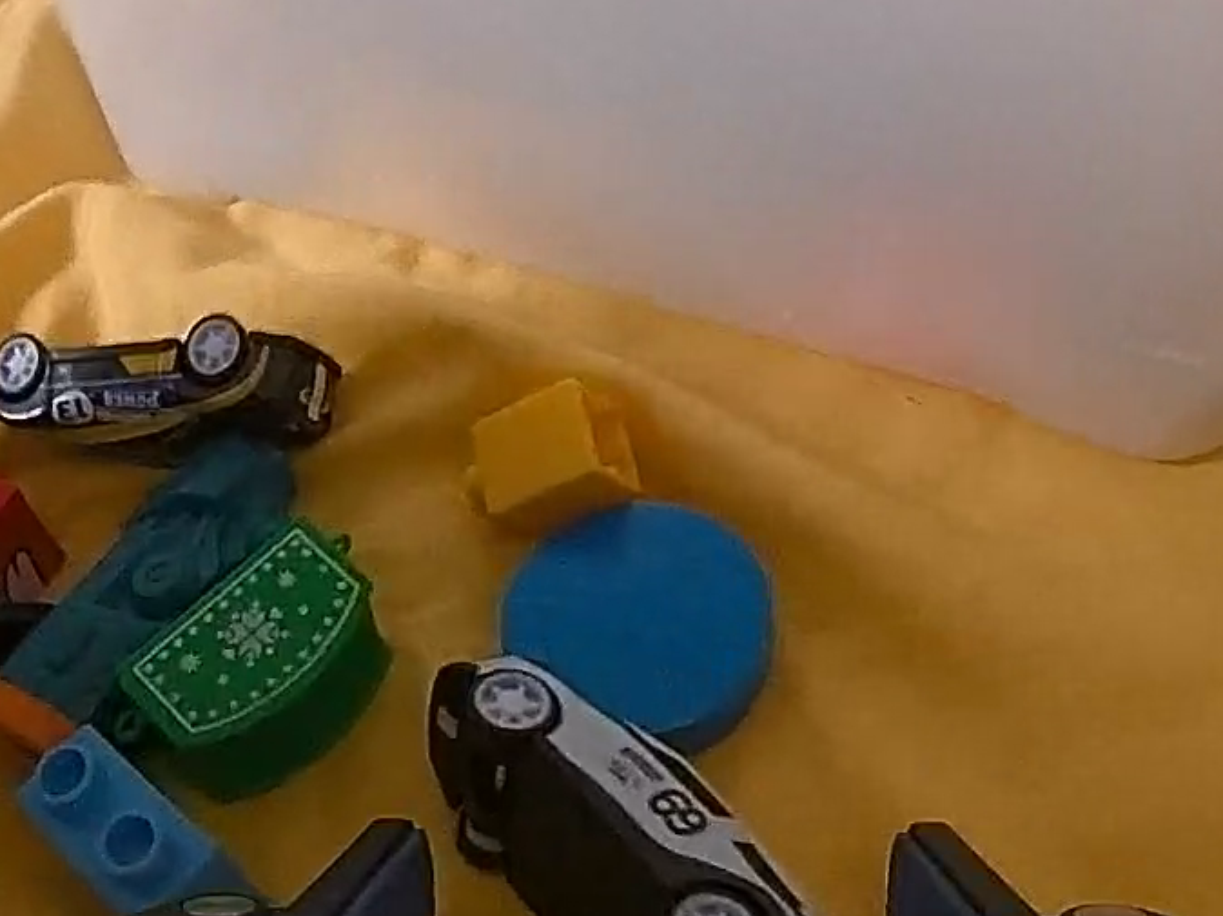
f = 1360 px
If someone said the small yellow block at (x=547, y=458) is to the right of the car at (x=224, y=376) in this photo, would they be wrong? Answer: No
Scanning upward from the bottom edge of the image, which of the small yellow block at (x=547, y=458) or the blue disc at (x=646, y=604) do you hit last? Answer: The small yellow block
Using only one horizontal arrow key, which one, left or right, walks a crosshair from the blue disc at (x=646, y=604) onto the car at (x=224, y=376)? Answer: Left
